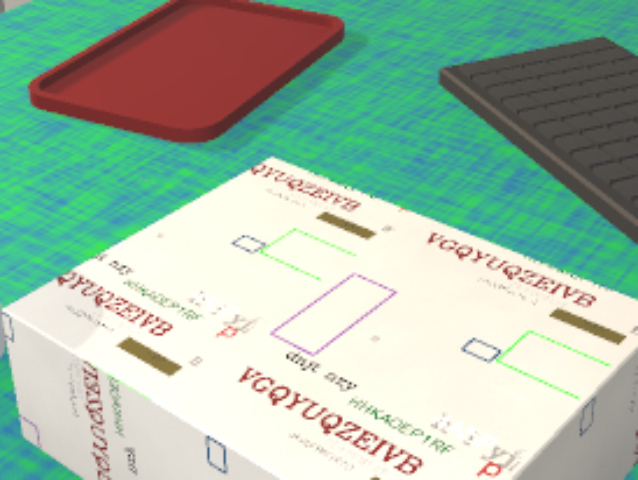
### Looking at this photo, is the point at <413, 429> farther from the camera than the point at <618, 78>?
nope

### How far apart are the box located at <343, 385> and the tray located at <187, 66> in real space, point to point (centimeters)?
approx. 43.7 cm

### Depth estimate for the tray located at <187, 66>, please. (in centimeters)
approx. 80.6 cm

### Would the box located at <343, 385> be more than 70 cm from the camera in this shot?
nope

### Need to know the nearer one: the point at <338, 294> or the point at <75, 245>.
the point at <338, 294>

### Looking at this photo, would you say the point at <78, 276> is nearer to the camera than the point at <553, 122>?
yep

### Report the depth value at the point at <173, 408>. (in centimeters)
approx. 40.8 cm

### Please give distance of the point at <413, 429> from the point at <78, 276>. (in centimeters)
approx. 15.9 cm

